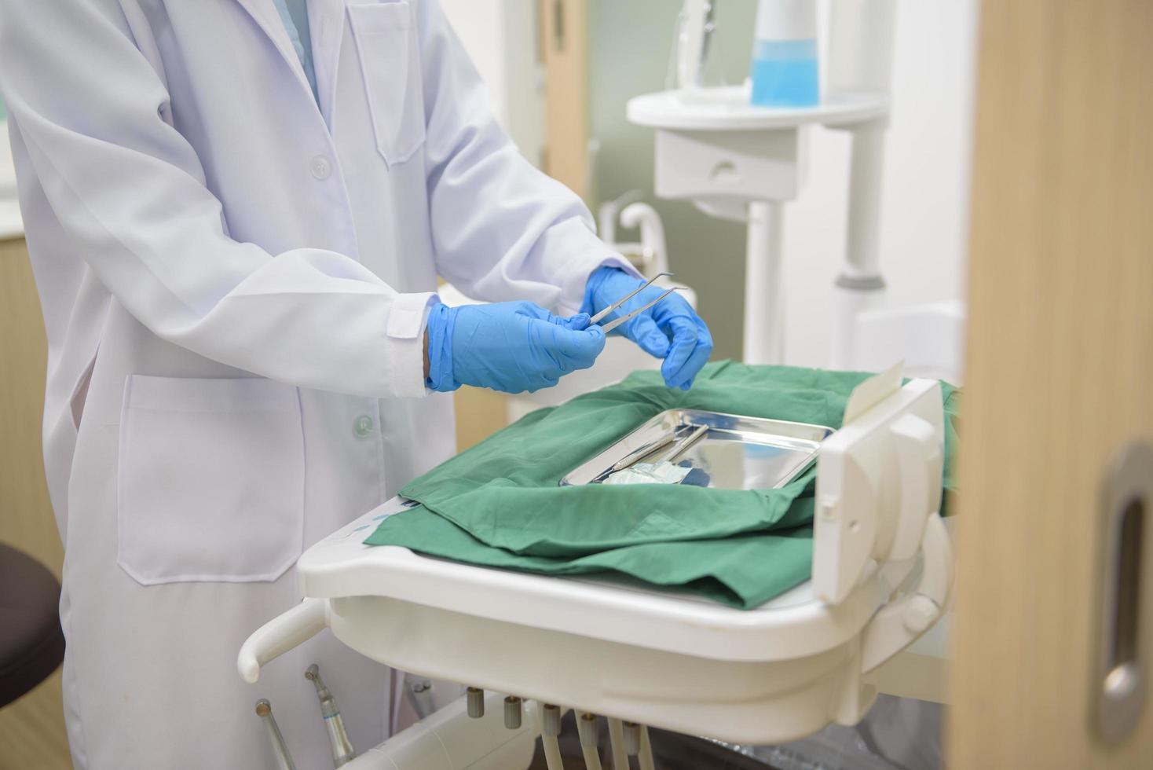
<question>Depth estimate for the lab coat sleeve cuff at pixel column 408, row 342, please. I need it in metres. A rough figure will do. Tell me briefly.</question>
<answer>Its depth is about 1.3 metres.</answer>
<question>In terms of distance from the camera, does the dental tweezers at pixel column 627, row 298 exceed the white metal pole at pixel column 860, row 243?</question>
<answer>nope</answer>
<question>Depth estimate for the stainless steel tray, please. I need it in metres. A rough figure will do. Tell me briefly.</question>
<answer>1.3 metres or so.</answer>
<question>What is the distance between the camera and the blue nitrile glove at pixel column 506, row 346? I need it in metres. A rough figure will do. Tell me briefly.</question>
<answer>Roughly 1.3 metres.</answer>
